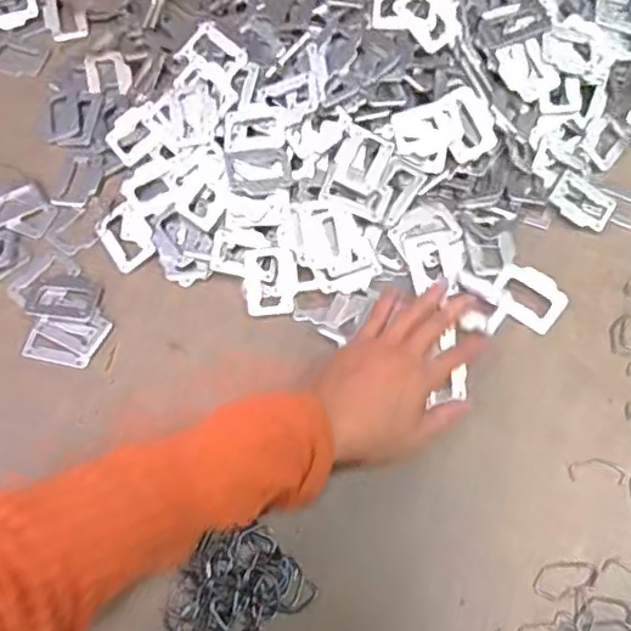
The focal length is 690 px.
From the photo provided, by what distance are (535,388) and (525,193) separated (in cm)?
15.9

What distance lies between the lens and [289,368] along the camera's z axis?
0.505 metres

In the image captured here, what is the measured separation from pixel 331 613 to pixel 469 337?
21.1cm

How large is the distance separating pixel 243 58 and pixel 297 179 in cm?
11.7

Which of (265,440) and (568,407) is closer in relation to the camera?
(265,440)

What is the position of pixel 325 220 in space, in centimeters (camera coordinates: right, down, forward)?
(0.7, -7.1, 51.9)

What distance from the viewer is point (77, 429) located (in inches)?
19.02

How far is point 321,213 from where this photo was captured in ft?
1.702

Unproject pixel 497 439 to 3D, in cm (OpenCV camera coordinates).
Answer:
(12.6, 8.6, 47.8)

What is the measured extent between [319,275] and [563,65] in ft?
0.879

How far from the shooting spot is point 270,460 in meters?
0.397

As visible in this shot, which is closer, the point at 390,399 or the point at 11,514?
the point at 11,514

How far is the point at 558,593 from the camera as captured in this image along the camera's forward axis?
0.436 metres

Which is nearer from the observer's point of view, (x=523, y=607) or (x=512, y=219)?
(x=523, y=607)

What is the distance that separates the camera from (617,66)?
0.587 m

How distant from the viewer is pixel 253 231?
533mm

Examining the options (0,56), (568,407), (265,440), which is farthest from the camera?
(0,56)

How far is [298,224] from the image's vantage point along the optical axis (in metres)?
0.520

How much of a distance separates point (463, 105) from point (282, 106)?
14.1 centimetres

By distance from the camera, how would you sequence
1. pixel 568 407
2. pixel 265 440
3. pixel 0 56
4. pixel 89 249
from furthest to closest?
pixel 0 56, pixel 89 249, pixel 568 407, pixel 265 440

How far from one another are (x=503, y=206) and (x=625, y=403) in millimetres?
173

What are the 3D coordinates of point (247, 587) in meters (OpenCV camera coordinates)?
(-0.043, 0.171, 0.434)

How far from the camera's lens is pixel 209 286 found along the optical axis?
1.729 ft
